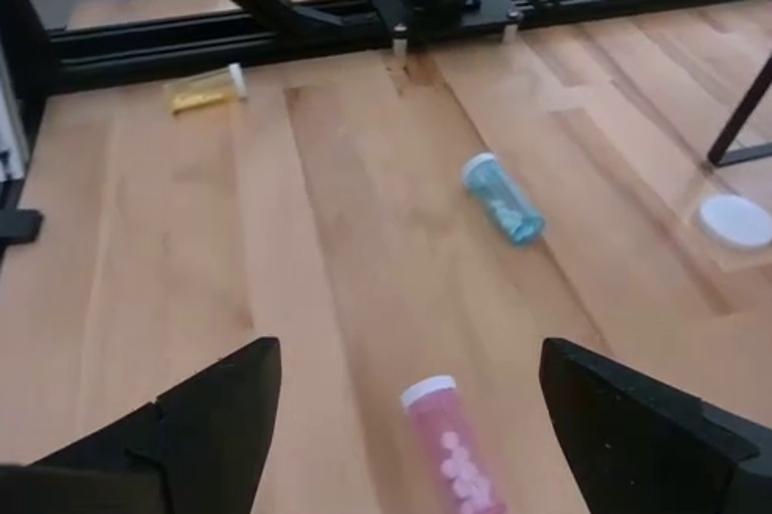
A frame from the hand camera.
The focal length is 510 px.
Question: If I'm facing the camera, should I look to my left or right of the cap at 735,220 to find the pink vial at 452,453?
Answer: right

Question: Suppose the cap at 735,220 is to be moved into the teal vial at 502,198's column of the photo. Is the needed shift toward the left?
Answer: yes

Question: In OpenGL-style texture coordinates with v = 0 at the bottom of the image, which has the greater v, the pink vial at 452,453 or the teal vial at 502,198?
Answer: the teal vial

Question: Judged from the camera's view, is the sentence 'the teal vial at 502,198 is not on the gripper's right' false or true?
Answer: false

